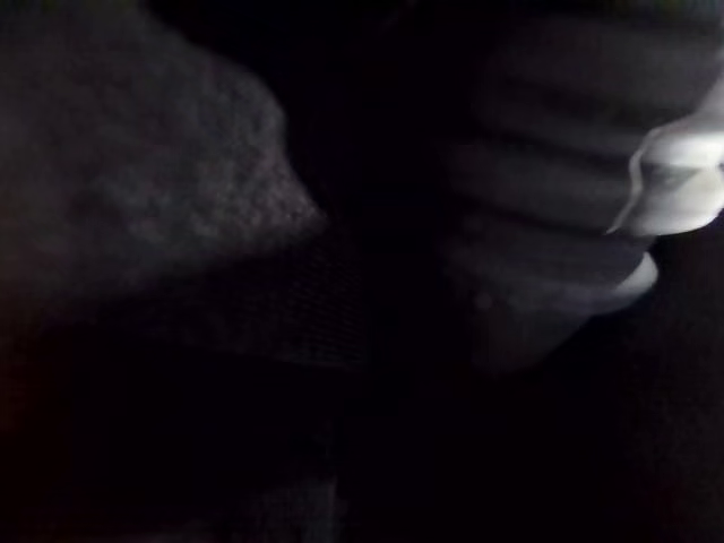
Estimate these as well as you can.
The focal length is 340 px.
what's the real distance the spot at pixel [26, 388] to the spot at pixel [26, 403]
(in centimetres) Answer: about 0.3 cm
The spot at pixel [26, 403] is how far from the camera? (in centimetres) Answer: about 7.6 cm
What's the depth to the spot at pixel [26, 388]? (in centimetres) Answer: about 7.6 cm
